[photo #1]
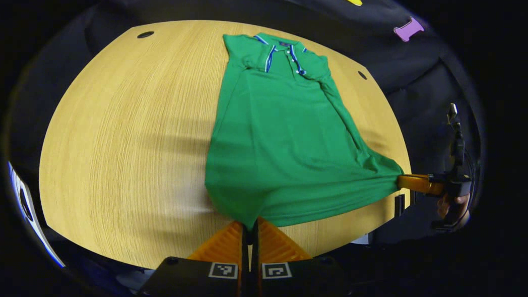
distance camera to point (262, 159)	0.218 metres.
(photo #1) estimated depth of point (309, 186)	0.220 metres.
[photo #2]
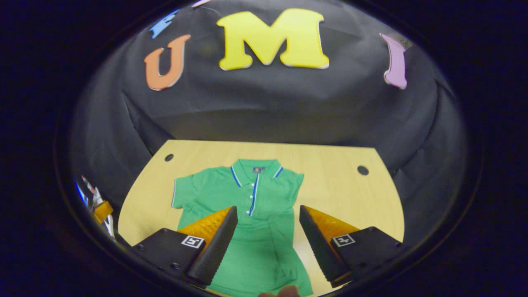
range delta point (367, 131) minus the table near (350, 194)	0.088 metres.
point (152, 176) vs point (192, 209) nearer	Point (192, 209).
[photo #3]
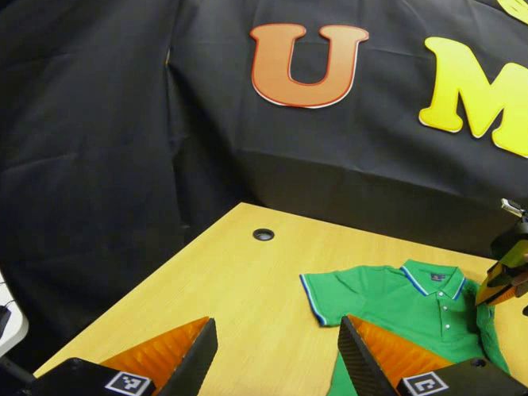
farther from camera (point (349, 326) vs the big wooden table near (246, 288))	The big wooden table near (246, 288).
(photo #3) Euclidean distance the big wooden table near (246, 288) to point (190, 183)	0.451 metres.
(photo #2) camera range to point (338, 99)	0.357 metres.
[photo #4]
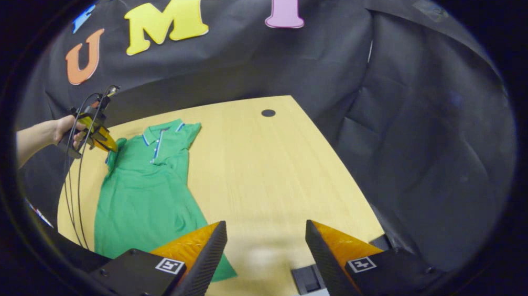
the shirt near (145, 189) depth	0.339 metres.
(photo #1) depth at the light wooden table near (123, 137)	0.162 metres.
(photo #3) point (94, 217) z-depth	0.553 metres.
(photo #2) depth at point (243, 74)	0.355 metres.
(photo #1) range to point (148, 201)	0.150 metres.
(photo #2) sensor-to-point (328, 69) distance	0.294 metres.
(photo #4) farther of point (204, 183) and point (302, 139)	Point (302, 139).
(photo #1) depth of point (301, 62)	0.357 metres.
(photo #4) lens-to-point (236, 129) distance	0.537 metres.
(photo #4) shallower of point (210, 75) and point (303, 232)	Point (303, 232).
